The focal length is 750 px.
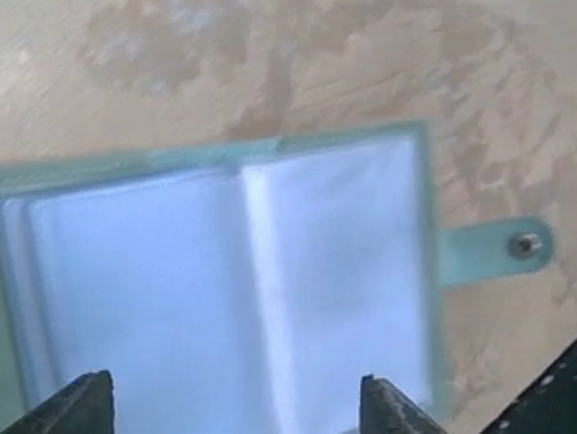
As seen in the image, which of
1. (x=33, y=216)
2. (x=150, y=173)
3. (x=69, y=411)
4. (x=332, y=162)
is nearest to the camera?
(x=69, y=411)

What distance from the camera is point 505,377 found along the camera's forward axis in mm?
332

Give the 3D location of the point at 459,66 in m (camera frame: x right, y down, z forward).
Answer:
(0.070, -0.061, 0.312)

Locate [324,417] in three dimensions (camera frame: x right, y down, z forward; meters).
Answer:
(0.011, 0.063, 0.231)

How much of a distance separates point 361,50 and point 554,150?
0.482 feet

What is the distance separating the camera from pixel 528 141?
1.153 ft

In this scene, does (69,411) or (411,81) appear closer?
(69,411)

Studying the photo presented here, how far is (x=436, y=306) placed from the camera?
0.832ft

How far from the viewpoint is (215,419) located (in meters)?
0.20

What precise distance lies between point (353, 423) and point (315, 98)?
0.11 metres

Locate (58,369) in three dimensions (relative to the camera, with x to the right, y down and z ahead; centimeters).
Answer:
(-5.5, 3.7, 17.6)

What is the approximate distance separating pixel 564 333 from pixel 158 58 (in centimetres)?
26.0

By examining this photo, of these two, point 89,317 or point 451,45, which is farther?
point 451,45

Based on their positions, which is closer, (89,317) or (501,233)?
(89,317)

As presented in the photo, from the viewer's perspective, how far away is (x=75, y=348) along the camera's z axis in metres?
0.18

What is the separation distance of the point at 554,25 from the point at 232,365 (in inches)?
10.13

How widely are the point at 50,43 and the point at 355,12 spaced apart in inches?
4.69

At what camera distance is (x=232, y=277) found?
0.686 feet

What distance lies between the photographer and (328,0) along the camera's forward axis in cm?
25.8

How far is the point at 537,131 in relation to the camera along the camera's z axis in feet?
1.17

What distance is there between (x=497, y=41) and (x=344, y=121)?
11.1cm

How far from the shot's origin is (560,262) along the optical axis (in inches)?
14.61

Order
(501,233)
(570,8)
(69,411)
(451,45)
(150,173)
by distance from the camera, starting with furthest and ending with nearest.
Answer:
(570,8)
(451,45)
(501,233)
(150,173)
(69,411)
